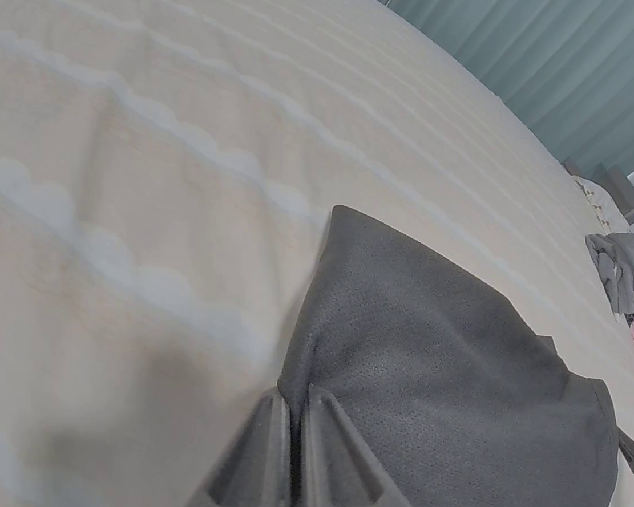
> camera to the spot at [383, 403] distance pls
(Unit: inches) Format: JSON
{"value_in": 4.3}
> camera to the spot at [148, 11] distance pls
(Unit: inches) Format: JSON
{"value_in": 7.1}
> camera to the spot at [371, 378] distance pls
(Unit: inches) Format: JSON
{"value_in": 4.5}
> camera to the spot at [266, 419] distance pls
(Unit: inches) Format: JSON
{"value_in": 3.0}
